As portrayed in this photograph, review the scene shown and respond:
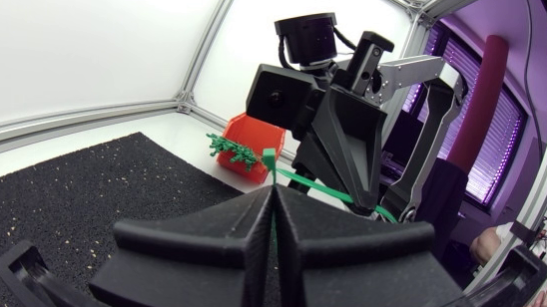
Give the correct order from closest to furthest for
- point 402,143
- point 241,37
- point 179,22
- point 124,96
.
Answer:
point 124,96 → point 179,22 → point 241,37 → point 402,143

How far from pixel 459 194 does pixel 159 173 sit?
4.315 feet

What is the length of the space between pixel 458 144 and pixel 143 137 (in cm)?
261.7

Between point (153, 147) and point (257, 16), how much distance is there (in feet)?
1.99

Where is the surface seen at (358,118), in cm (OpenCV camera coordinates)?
(7.4, -3.0, 18.5)

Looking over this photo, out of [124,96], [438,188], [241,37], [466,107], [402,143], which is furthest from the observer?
[466,107]

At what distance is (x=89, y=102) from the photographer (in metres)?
0.40

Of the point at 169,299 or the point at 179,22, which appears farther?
the point at 179,22

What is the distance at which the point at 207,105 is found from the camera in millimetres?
851

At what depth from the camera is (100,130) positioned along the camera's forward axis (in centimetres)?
42.0

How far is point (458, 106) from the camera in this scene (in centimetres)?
33.2

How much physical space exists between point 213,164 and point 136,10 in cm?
44.3

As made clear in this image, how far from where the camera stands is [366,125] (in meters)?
0.19

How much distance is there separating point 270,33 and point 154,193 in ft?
2.22

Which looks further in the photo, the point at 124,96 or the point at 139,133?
the point at 124,96

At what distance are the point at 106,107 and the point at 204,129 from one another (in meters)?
0.37

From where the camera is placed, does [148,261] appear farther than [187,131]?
No

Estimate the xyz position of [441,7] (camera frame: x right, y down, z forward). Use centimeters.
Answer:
(57.3, -47.0, 48.0)

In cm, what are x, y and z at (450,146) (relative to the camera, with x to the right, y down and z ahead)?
(222.3, -2.8, 221.1)

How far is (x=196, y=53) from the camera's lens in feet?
2.51

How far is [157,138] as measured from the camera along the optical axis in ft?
1.76

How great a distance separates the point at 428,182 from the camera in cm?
88.2

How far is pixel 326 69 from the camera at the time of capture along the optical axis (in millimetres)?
219
